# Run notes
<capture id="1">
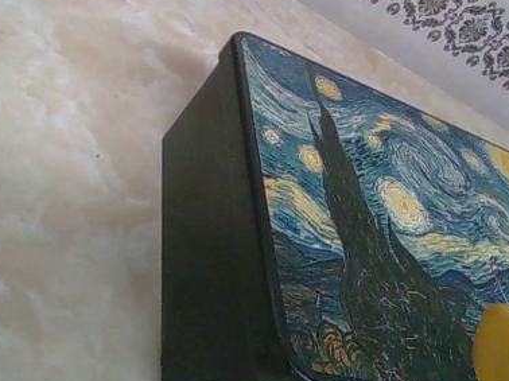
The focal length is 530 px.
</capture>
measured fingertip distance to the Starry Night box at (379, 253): 0.145 metres
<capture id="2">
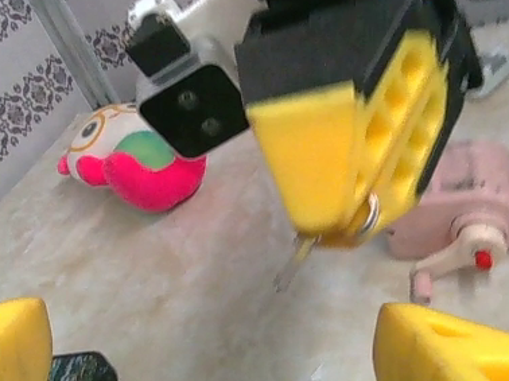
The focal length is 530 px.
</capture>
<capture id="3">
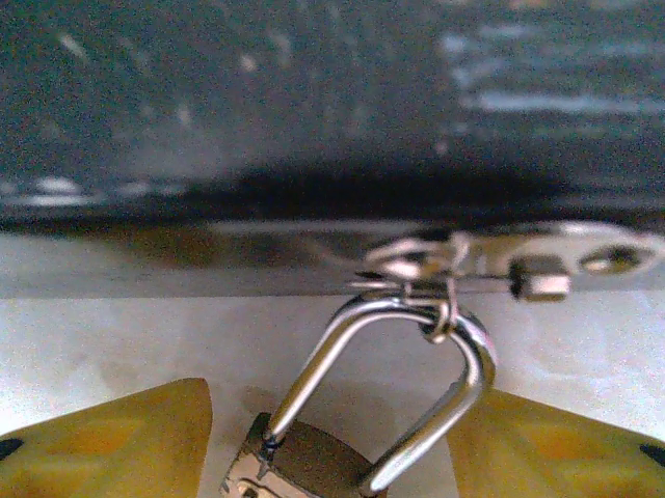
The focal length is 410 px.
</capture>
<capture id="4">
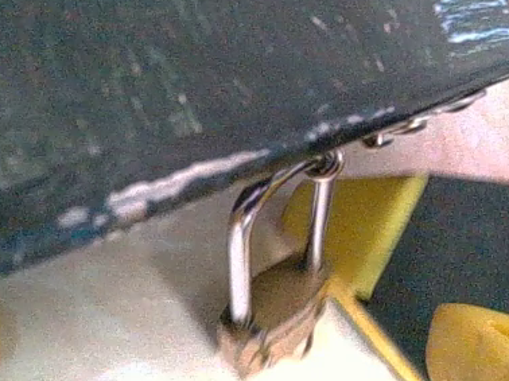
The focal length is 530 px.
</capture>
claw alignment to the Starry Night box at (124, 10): left: 0.008 metres, up: 0.061 metres
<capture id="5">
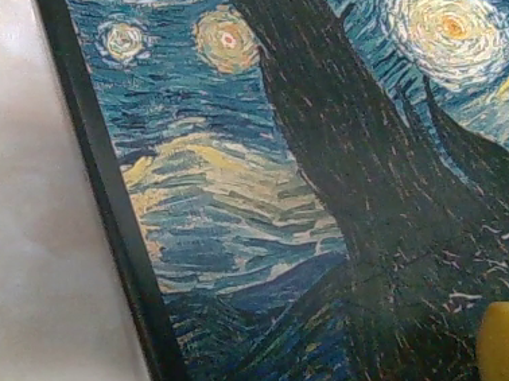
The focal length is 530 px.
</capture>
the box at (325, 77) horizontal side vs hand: right
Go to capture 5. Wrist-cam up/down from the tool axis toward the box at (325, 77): up
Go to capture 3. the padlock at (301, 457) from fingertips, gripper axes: left: 0.006 metres, down: 0.004 metres, back: 0.012 metres
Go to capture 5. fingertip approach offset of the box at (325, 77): 0.035 metres
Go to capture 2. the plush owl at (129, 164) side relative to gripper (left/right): left
